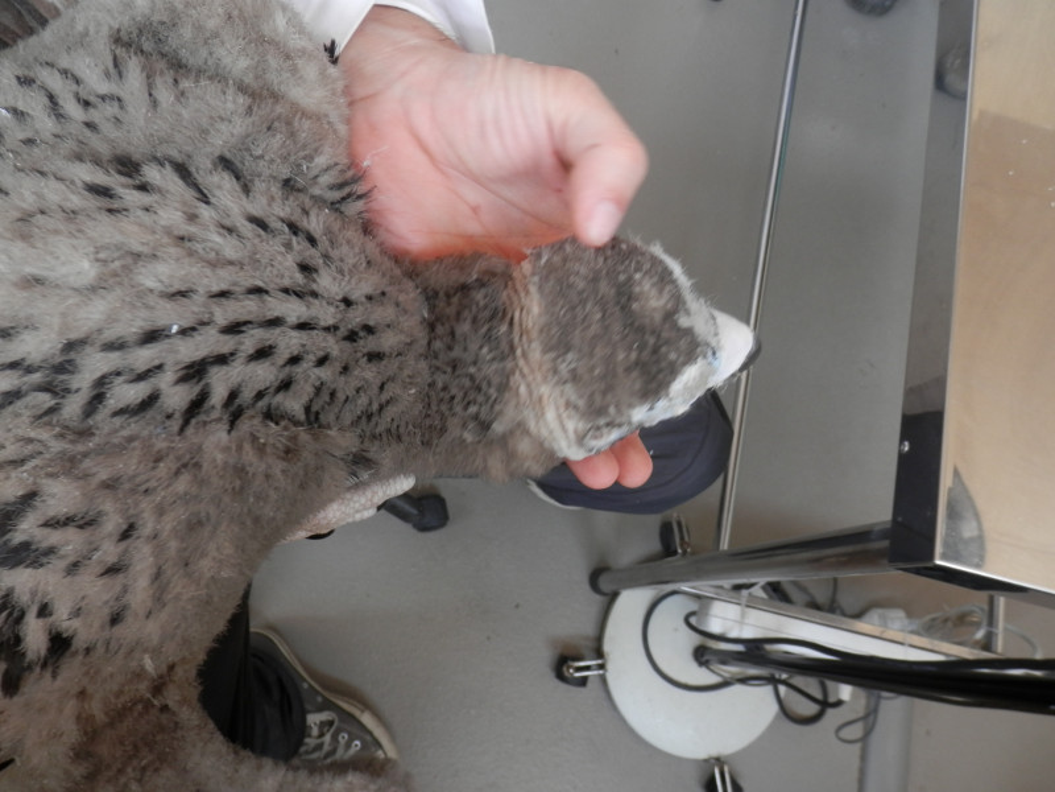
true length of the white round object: 0.30 m
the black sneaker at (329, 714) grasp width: 0.12 m
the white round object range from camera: 1.35 m
